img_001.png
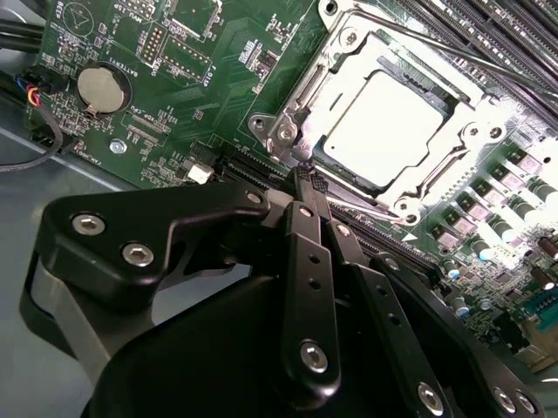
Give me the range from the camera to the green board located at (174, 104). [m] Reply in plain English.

Its depth is about 0.157 m.

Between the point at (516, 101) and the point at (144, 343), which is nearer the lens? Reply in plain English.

The point at (144, 343) is nearer.

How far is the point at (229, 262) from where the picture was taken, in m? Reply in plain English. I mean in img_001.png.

Close to 0.110 m.

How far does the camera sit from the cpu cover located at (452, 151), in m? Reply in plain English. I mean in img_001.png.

Roughly 0.160 m.

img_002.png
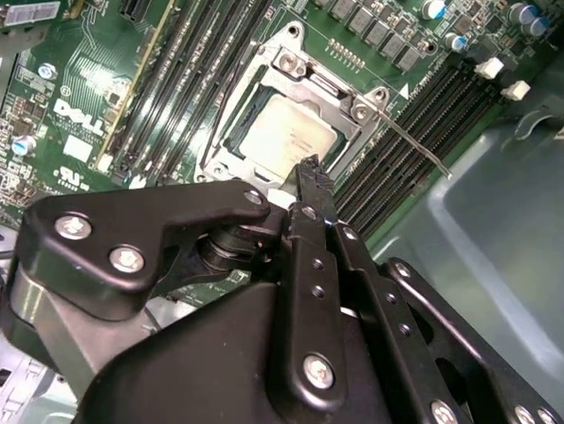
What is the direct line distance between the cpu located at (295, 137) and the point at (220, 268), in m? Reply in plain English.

About 0.107 m apart.

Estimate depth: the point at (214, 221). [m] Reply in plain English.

Somewhere near 0.102 m.

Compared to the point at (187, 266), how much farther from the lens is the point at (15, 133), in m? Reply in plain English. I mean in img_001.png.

About 0.057 m further away.

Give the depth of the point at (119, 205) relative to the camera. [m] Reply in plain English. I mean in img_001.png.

About 0.083 m from the camera.

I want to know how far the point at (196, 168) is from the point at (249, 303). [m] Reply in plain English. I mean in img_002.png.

I get 0.146 m.

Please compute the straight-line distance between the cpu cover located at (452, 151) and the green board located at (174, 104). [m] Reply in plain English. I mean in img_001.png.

roughly 0.130 m

